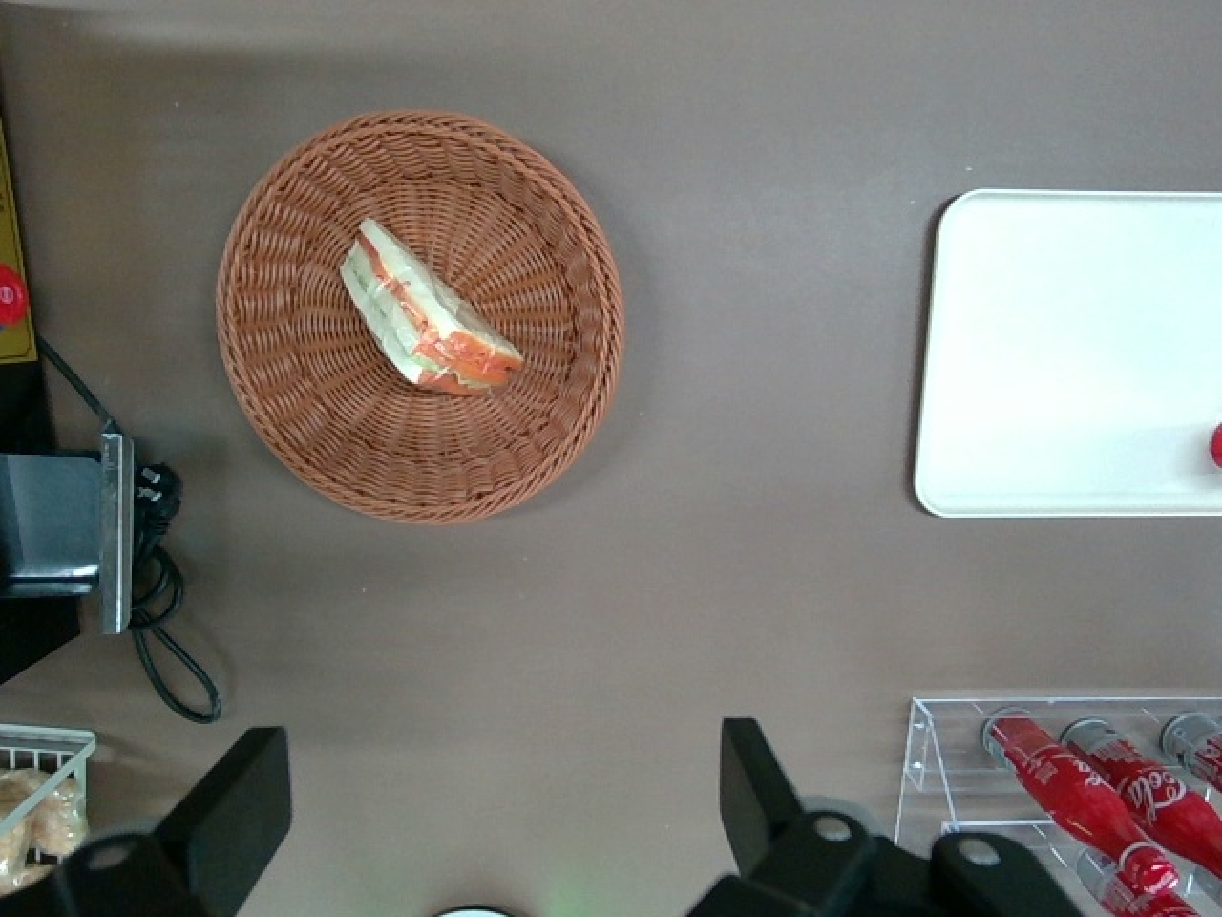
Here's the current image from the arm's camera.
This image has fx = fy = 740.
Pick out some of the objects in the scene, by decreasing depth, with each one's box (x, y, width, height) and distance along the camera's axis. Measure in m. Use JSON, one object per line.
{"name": "clear plastic bin", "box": [894, 697, 328, 218], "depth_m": 0.689}
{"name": "white wire basket", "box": [0, 724, 97, 113], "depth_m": 0.628}
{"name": "white rectangular tray", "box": [915, 189, 307, 329], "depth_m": 0.613}
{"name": "plastic-wrapped bread", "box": [0, 768, 88, 90], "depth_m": 0.611}
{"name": "red cola bottle", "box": [983, 709, 195, 185], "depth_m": 0.564}
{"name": "brown wicker basket", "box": [218, 111, 406, 412], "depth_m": 0.563}
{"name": "red emergency stop button", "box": [0, 264, 29, 63], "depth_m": 0.533}
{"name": "wrapped sandwich", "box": [340, 220, 183, 175], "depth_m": 0.467}

